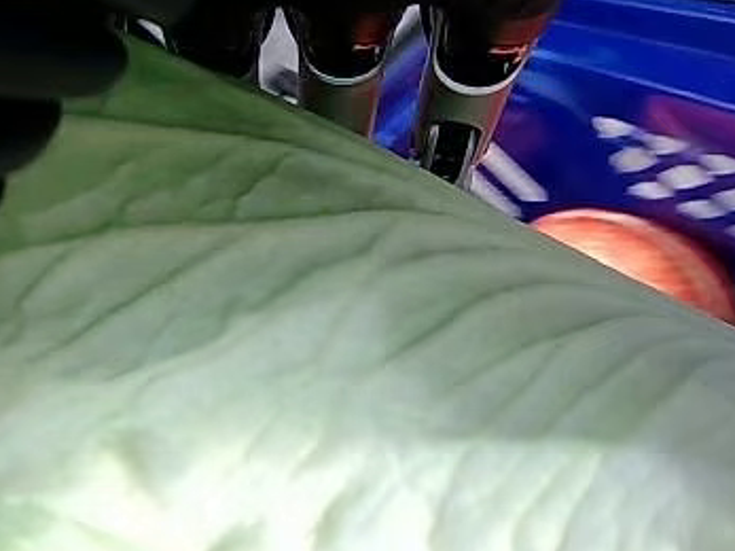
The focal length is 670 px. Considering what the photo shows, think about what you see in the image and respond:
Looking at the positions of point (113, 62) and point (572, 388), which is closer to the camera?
point (113, 62)

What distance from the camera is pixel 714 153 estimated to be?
0.283 m

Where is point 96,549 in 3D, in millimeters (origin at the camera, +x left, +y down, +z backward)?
(33, 33, -76)

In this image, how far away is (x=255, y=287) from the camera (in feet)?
0.269

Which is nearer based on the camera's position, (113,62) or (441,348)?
(113,62)

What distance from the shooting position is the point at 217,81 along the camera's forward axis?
9.9cm

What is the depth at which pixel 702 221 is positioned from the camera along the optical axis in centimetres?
30.5

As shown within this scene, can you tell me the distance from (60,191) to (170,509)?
0.042m

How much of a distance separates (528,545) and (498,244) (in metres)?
0.039

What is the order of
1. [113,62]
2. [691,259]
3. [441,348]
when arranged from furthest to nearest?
[691,259], [441,348], [113,62]

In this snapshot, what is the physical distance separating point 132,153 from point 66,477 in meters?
0.041

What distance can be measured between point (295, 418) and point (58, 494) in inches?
1.14

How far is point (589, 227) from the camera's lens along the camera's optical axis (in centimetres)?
33.5

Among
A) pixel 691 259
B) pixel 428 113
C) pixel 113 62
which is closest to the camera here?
pixel 113 62

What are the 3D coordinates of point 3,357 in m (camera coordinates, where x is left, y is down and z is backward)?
(0.042, 0.009, -0.074)

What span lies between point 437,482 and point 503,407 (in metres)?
0.012

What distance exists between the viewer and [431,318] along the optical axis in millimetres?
84

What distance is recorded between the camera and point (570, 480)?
0.258 feet

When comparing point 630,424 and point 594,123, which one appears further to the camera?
point 594,123

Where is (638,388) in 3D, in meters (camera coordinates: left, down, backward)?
(-0.032, 0.014, -0.084)

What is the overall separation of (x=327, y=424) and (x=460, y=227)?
3.3cm

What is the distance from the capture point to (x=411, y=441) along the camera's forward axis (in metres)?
0.078

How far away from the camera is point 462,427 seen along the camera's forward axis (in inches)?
3.12
